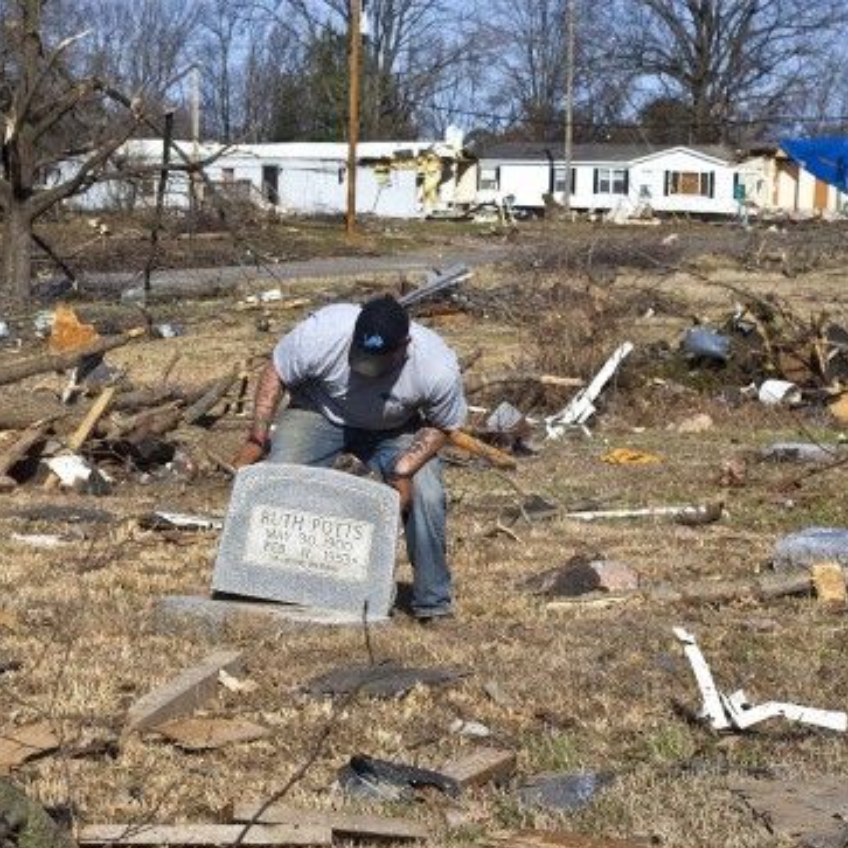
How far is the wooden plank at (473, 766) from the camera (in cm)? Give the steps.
Edge pixels: (451, 779), (515, 753)
Physical size: about 22.6 cm
Size in the image = sqrt((515 - 451)^2 + (779 - 753)^2) = 69 px
Focal length: about 2090 px
Distance = focal length * physical size / size in the image = 2090 * 22.6 / 69 = 684.6 cm
